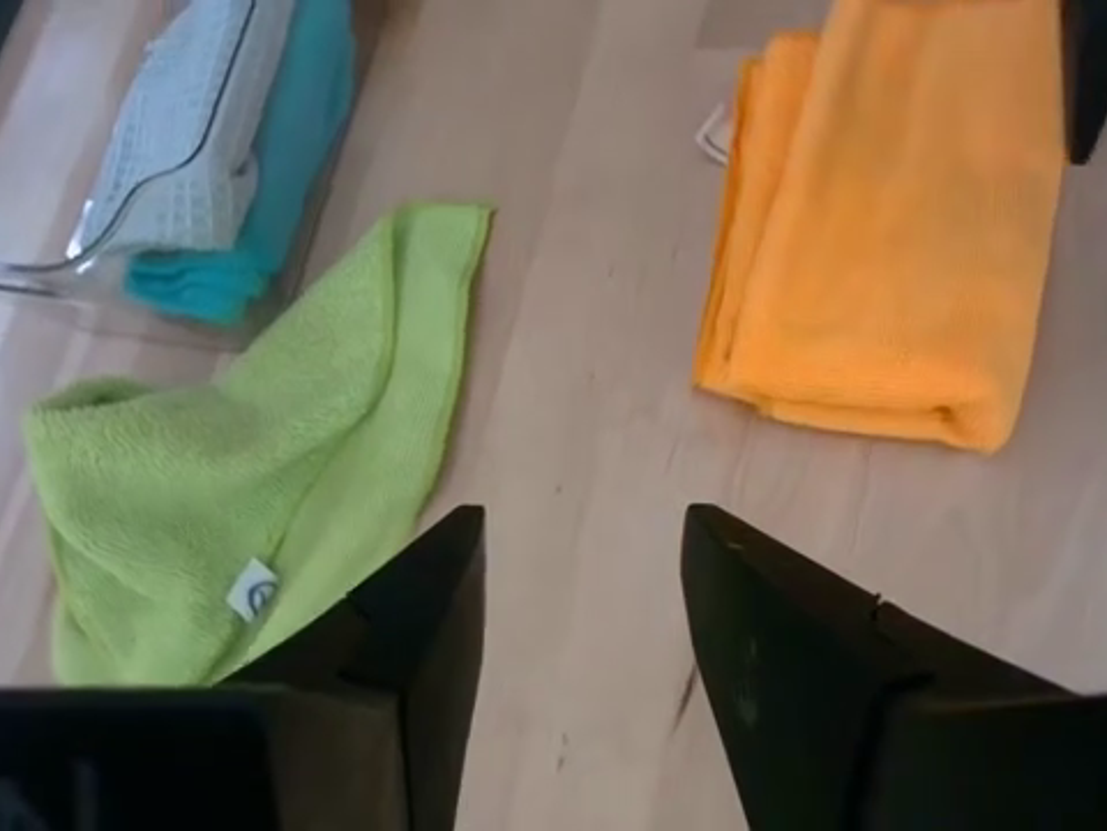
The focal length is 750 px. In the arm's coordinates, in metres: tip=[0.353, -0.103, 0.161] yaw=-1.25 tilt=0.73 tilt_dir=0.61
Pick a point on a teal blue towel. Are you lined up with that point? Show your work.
Teal blue towel: pixel (201, 285)
Where the gripper would land, going straight down: (662, 633)
Offset right in the image ≈ -0.184 m
Offset up in the image ≈ 0.147 m
Image right, in the arm's axes = (cos(yaw), sin(yaw)) = (cos(-1.25), sin(-1.25)) = (0.315, -0.949)
Image up, in the arm's axes = (-sin(yaw), cos(yaw)) = (0.949, 0.315)
Move = offset right × image right + offset up × image up = -0.184 × (0.315, -0.949) + 0.147 × (0.949, 0.315) = (0.082, 0.221) m
Goal = tip + move = (0.353, -0.103) + (0.082, 0.221) = (0.435, 0.118) m
Distance to move = √(0.082² + 0.221²) = 0.236 m
Lined up (within 0.02 m)? 0.236 ≥ 0.02, so no
